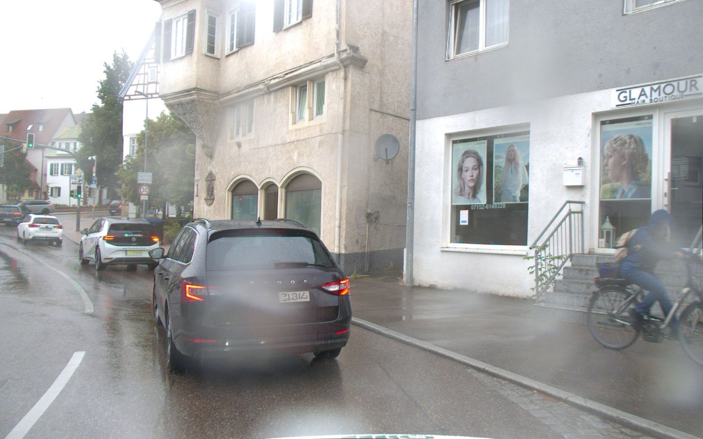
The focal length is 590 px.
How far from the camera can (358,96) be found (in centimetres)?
1580

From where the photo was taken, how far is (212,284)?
4.99 meters

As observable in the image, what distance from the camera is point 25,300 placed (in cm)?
1102

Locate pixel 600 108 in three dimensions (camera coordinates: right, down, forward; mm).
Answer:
(4236, -1781, 10311)

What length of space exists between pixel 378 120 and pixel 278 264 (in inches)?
458

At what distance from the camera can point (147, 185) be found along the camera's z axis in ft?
115

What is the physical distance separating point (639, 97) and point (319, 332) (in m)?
7.30

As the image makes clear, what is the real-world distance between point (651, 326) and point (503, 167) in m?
5.75

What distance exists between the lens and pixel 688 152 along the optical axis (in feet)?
43.0

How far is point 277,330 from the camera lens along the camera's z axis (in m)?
5.12

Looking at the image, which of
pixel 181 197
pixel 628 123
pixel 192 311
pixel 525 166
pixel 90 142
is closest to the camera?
pixel 192 311

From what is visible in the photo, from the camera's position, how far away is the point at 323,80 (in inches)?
668

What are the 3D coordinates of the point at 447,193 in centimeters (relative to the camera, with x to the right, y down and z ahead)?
(198, -46, 1289)

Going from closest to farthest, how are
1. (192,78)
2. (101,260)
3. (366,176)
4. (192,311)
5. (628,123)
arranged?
(192,311)
(628,123)
(366,176)
(101,260)
(192,78)

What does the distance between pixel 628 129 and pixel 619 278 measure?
13.6ft

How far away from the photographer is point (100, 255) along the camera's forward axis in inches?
675

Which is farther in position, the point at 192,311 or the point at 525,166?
the point at 525,166

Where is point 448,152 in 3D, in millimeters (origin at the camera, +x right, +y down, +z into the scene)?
(1986, -1332, 12915)

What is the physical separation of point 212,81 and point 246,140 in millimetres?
2585

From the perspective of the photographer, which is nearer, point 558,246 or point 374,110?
point 558,246

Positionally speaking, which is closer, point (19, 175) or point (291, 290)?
point (291, 290)

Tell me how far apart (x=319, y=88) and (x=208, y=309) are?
12.8 metres

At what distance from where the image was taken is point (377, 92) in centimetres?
1634
